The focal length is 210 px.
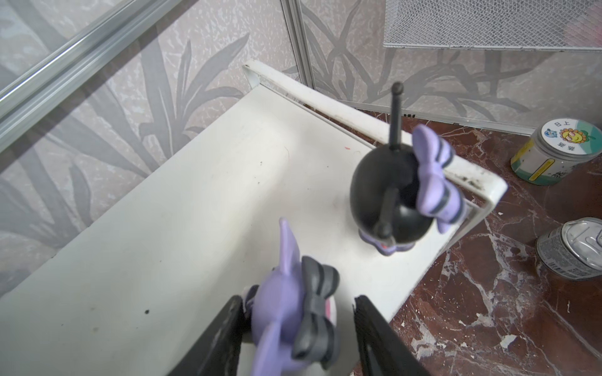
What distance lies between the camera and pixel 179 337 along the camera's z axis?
114 mm

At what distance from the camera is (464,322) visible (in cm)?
34.4

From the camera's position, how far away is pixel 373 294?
10.2cm

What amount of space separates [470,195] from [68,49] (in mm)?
404

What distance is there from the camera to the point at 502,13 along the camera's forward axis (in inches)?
14.59

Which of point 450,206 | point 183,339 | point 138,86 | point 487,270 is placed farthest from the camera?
point 487,270

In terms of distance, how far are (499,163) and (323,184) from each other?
1.702 ft

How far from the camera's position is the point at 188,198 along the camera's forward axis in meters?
0.162

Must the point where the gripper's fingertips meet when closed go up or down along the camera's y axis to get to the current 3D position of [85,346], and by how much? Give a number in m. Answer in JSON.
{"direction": "down", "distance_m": 0.038}

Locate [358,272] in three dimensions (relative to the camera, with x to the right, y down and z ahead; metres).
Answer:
(0.030, 0.041, 0.109)

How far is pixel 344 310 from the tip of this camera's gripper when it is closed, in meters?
0.024

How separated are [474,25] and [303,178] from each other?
0.472 meters

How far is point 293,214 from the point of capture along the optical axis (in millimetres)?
133

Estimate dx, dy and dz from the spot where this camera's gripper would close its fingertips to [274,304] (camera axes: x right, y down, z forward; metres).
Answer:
(-0.009, -0.011, -0.017)

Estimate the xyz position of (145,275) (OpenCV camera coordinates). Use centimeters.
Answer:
(-10.1, 5.4, 13.8)

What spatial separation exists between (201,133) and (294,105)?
9.1cm

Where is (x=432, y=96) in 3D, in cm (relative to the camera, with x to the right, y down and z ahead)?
(35.9, -23.1, 57.2)

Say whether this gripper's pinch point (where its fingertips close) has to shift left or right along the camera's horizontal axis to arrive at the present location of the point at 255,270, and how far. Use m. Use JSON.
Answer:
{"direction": "left", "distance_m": 0.025}

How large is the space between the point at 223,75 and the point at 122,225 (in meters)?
0.390

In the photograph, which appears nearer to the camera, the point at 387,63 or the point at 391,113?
the point at 391,113

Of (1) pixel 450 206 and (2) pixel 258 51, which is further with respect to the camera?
(2) pixel 258 51

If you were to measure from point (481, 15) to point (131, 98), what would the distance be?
0.620 metres

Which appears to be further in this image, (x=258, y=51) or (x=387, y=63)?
(x=387, y=63)

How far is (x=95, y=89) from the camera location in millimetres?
291

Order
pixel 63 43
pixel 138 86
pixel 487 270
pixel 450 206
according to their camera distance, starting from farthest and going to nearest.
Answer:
pixel 487 270 → pixel 138 86 → pixel 63 43 → pixel 450 206

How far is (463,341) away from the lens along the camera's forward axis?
0.333m

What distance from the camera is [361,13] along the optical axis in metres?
0.500
